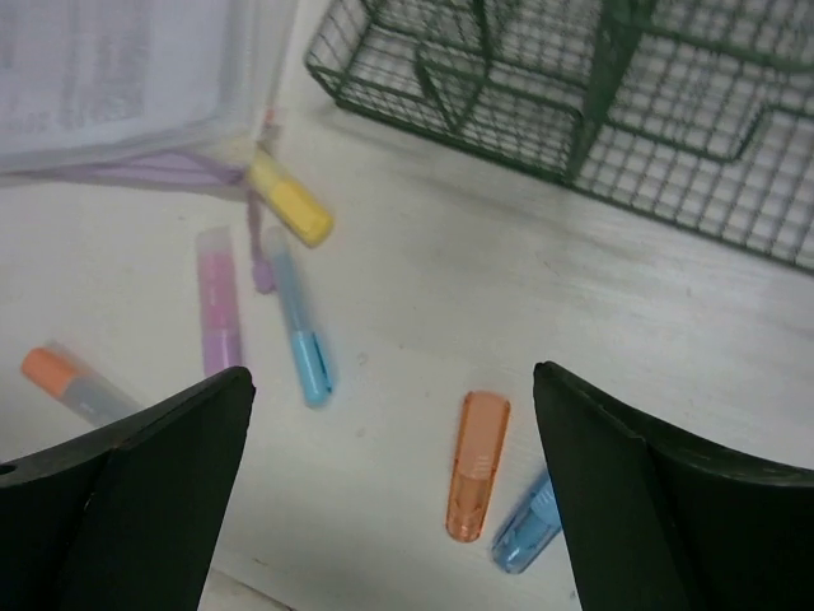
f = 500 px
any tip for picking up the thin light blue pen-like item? Grip across its narrow width, gently.
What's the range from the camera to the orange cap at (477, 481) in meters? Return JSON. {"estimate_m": 0.281}
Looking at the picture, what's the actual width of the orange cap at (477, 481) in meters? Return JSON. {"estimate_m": 0.024}
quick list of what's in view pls Green wire mesh rack, colored pens or markers, clear pouch with purple trim, black gripper fingers, white table.
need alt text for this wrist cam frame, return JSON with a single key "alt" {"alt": "Robot gripper view of a white table with scattered colored pens or markers and a green wire mesh organizer"}
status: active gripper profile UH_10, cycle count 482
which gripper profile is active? The active gripper profile is UH_10.
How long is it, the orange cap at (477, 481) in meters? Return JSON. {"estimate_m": 0.086}
